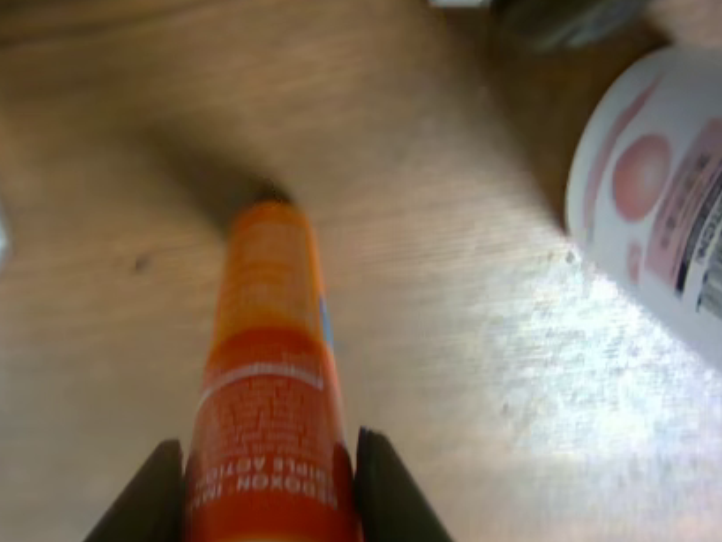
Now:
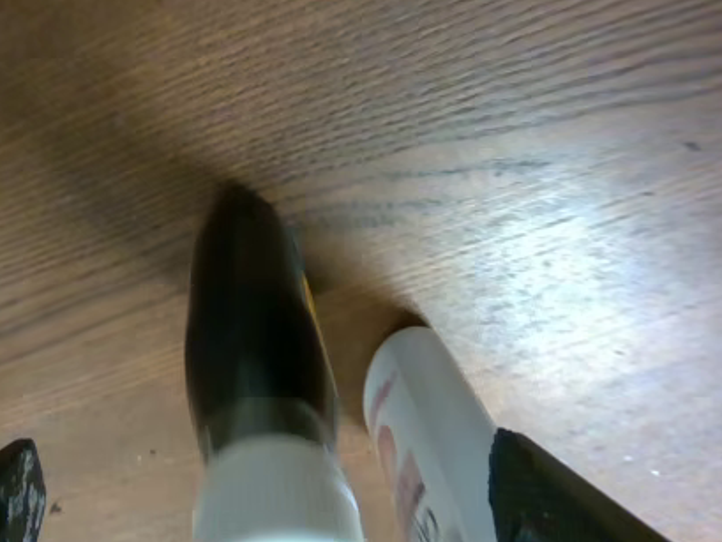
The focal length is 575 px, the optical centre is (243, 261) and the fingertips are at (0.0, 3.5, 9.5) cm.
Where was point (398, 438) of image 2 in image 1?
[675, 131]
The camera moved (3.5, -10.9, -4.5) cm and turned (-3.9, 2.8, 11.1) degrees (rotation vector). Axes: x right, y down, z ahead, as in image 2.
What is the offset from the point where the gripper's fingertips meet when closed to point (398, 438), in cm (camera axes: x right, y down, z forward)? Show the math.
Same point in image 1: (675, 131)
Lens distortion: small
With the camera's turn undone = (675, 131) rotated by (3.9, -2.8, -11.1) degrees = (606, 17)
Disparity in y = 17 - 438 = -421 px
Pixels from centre = 17 - 261 = -244 px
Depth = (focal length * move down - pixels from centre * move ahead) / disparity = (575 * (-10.9) - (-244) * (-4.5)) / (-421) = (-6267.5 - 1098) / (-421) = -7365.5 / (-421) = 17.5 cm
Right of the camera = (x - centre x) * depth / focal length = (398 - 243) * 17.5 / 575 = 4.7 cm
Down from the camera = (y - centre y) * depth / focal length = (438 - 261) * 17.5 / 575 = 5.4 cm
From the fingertips = (right, down, depth) - fingertips = (4.7, 5.4, 17.5) - (0.0, 3.5, 9.5) = (4.7, 1.9, 8.0) cm
If I closed now, would that point be between the fingertips? no
